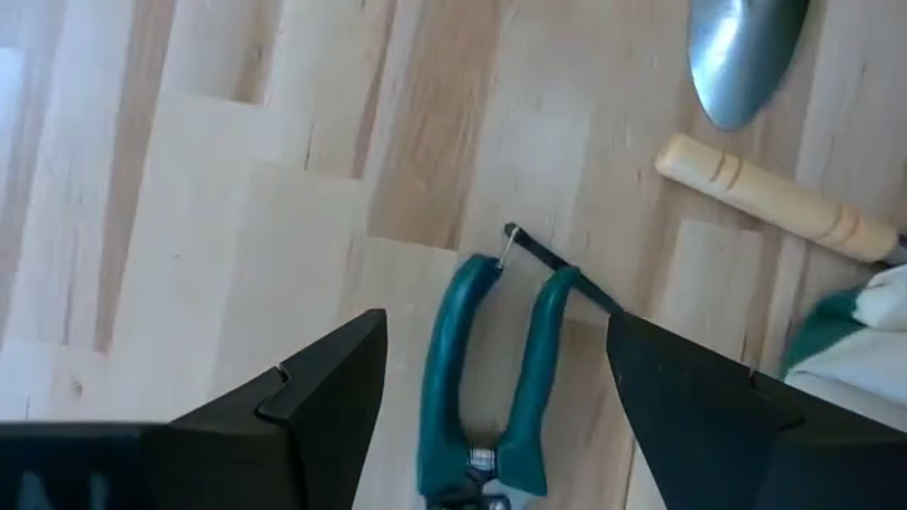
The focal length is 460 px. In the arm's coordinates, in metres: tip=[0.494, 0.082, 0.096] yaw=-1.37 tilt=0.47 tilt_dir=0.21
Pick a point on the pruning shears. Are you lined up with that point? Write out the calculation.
Pruning shears: at (533, 373)
Going straight down, the gripper lands at: (484, 328)
Gap right in the image ≈ 0.018 m
Gap up in the image ≈ -0.017 m
Image right, in the arm's axes = (cos(yaw), sin(yaw)) = (cos(-1.37), sin(-1.37)) = (0.199, -0.980)
Image up, in the arm's axes = (-sin(yaw), cos(yaw)) = (0.980, 0.199)
Move = gap right · image right + gap up · image up = 0.018 · (0.199, -0.980) + (-0.017) · (0.980, 0.199) = (-0.013, -0.021) m
Goal = tip + move = (0.494, 0.082) + (-0.013, -0.021) = (0.481, 0.061) m
Distance to move = √((-0.013)² + (-0.021)²) = 0.025 m
Lined up (within 0.02 m)? 0.025 ≥ 0.02, so no
